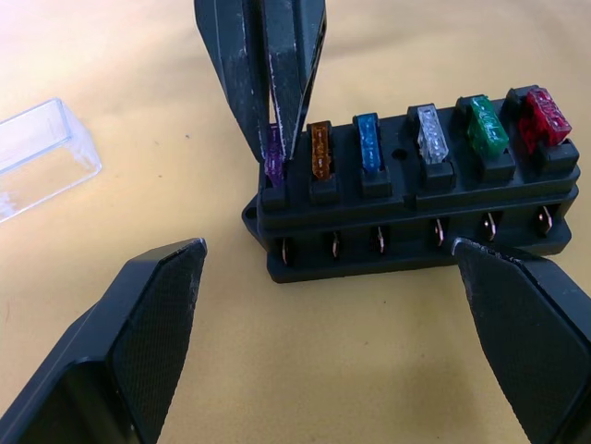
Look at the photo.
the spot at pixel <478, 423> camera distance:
9 cm
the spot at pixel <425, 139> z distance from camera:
10 cm
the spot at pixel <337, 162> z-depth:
11 cm
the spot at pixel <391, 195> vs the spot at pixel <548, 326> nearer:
The spot at pixel <548, 326>
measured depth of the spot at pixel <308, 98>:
10 cm
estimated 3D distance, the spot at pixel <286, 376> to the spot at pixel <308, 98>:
8 cm
